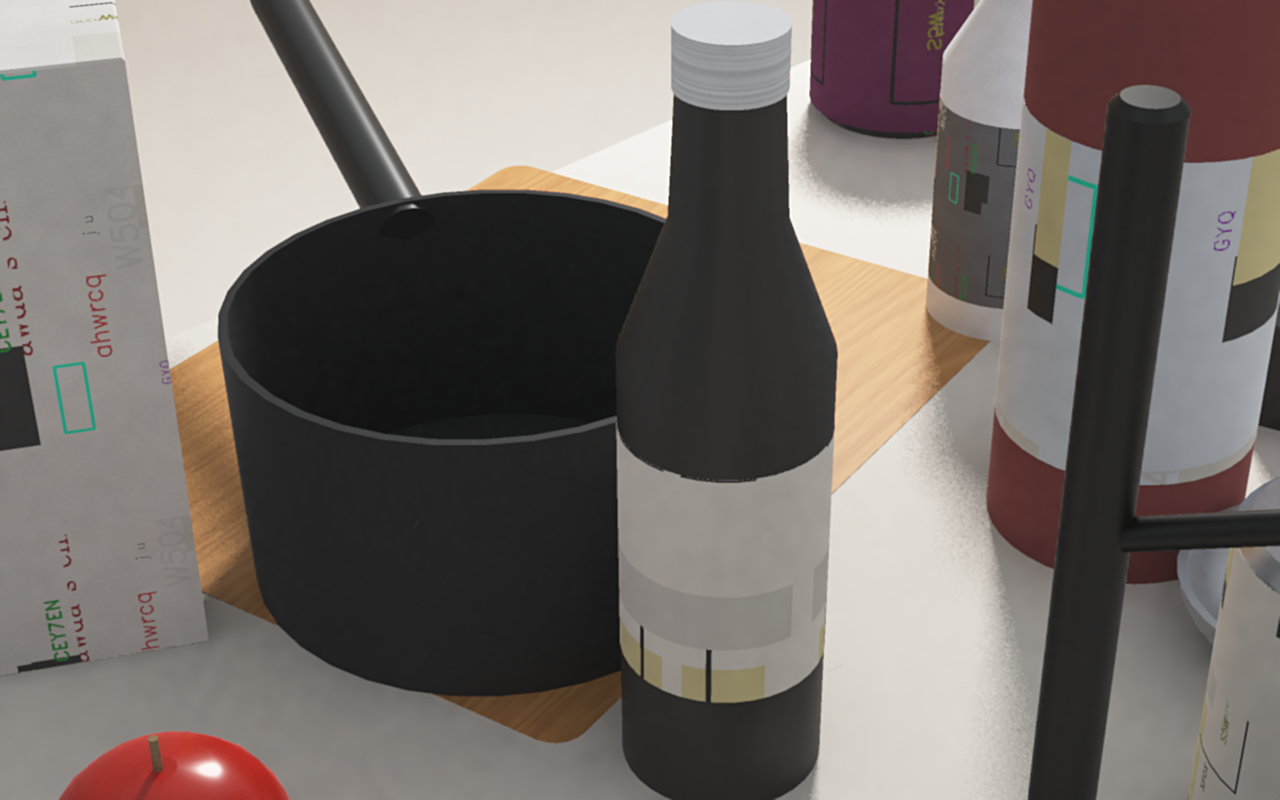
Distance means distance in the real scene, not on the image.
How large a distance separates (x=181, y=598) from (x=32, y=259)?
12.9cm

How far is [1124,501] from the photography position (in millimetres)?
413

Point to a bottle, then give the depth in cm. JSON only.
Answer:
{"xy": [725, 439], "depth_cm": 55.0}

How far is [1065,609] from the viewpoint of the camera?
0.429 meters

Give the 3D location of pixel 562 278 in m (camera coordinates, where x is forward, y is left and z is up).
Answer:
(0.765, 0.028, 0.044)

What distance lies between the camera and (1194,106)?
0.618 metres

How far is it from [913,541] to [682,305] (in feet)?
0.717

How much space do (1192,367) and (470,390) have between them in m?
0.268

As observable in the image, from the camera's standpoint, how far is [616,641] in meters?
0.663

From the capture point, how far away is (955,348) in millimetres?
844

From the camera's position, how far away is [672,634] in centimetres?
58.8

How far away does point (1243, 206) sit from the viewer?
63.9cm

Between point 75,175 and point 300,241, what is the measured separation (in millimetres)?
138

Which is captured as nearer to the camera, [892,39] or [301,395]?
[301,395]

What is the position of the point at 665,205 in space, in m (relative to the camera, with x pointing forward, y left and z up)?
(0.956, -0.012, 0.088)

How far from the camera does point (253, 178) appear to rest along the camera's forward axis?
95.31 inches

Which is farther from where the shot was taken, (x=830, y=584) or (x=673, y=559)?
(x=830, y=584)

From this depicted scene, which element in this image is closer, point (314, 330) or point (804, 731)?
point (804, 731)
